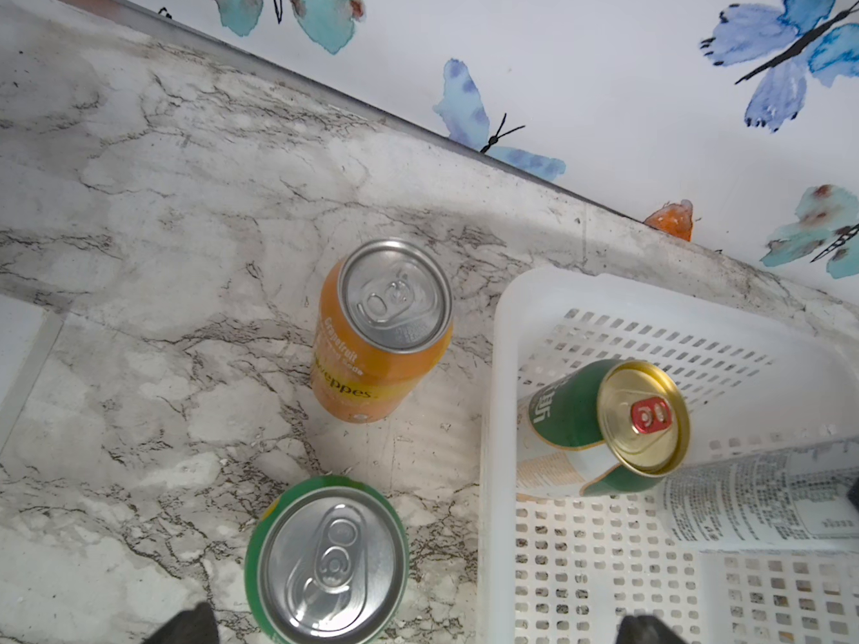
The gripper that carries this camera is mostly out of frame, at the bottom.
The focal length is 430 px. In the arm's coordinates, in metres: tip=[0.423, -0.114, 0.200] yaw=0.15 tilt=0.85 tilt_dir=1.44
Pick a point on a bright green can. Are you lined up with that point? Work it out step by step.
Bright green can: at (326, 565)
Where the gripper would land if it went straight down: (357, 599)
Error right in the image ≈ -0.012 m
Error up in the image ≈ 0.011 m
Image right, in the arm's axes = (cos(yaw), sin(yaw)) = (cos(0.15), sin(0.15)) = (0.989, 0.149)
Image up, in the arm's axes = (-sin(yaw), cos(yaw)) = (-0.149, 0.989)
Move = error right × image right + error up × image up = -0.012 × (0.989, 0.149) + 0.011 × (-0.149, 0.989) = (-0.014, 0.009) m
Target = tip + move = (0.423, -0.114) + (-0.014, 0.009) = (0.409, -0.105) m
Length of the move = √((-0.014)² + 0.009²) = 0.017 m
Lined up (within 0.02 m)? 0.017 < 0.02, so yes
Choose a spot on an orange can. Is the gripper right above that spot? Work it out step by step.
Orange can: at (379, 328)
Where the gripper would land if it went straight down: (357, 599)
Error right in the image ≈ 0.004 m
Error up in the image ≈ 0.102 m
Image right, in the arm's axes = (cos(yaw), sin(yaw)) = (cos(0.15), sin(0.15)) = (0.989, 0.149)
Image up, in the arm's axes = (-sin(yaw), cos(yaw)) = (-0.149, 0.989)
Move = error right × image right + error up × image up = 0.004 × (0.989, 0.149) + 0.102 × (-0.149, 0.989) = (-0.011, 0.101) m
Target = tip + move = (0.423, -0.114) + (-0.011, 0.101) = (0.412, -0.013) m
Length of the move = √((-0.011)² + 0.101²) = 0.102 m
Lined up (within 0.02 m)? 0.102 ≥ 0.02, so no
